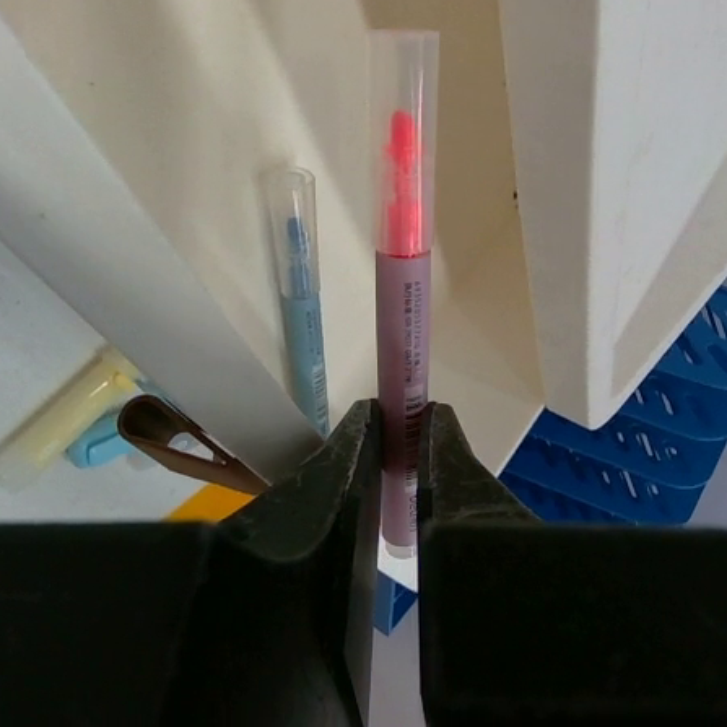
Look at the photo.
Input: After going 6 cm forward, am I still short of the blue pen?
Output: yes
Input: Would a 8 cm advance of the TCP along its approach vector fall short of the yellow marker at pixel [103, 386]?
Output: yes
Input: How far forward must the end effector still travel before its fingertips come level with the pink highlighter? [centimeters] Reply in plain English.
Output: Something like 2.4 cm.
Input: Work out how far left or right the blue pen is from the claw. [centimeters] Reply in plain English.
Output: I'd say 3.8 cm left.
